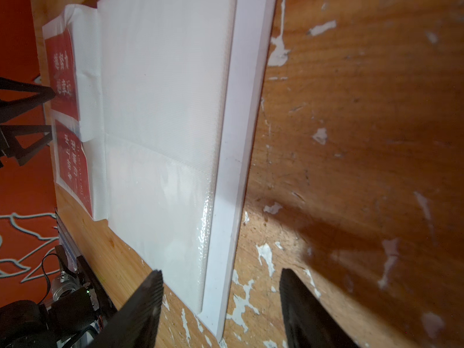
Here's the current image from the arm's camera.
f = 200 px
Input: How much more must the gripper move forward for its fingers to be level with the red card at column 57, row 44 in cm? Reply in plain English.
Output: Estimated 22.3 centimeters.
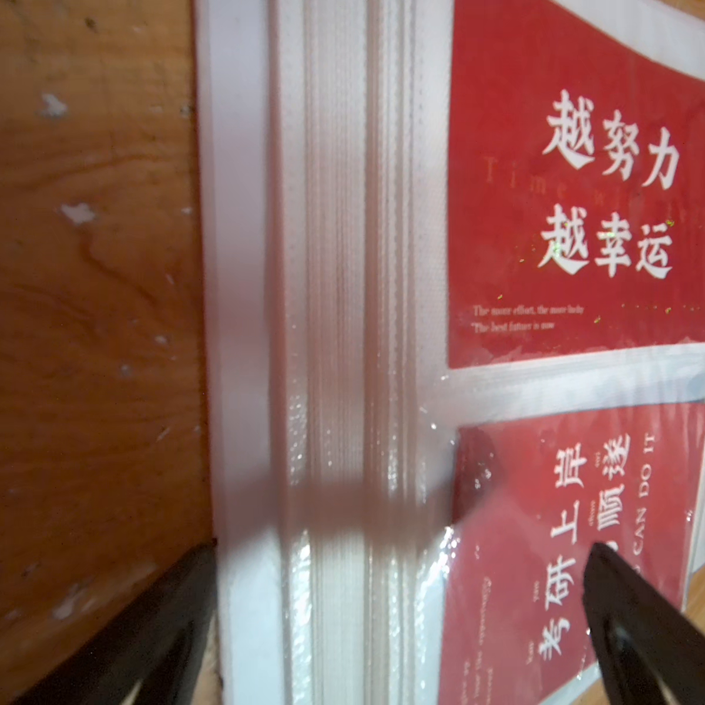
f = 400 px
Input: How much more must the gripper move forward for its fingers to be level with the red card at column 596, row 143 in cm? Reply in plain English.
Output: Estimated 6.9 centimeters.
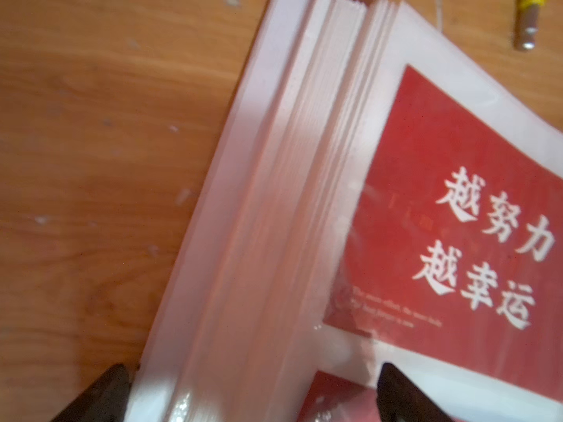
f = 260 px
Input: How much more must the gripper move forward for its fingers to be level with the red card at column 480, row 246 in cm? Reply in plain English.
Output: Estimated 3.5 centimeters.
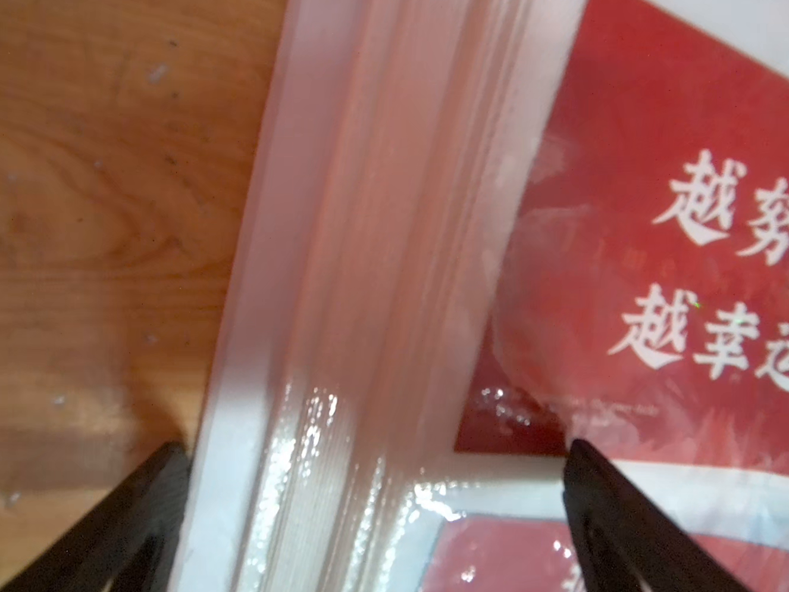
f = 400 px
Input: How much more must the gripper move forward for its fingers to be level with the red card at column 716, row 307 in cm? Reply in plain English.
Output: Estimated 2.3 centimeters.
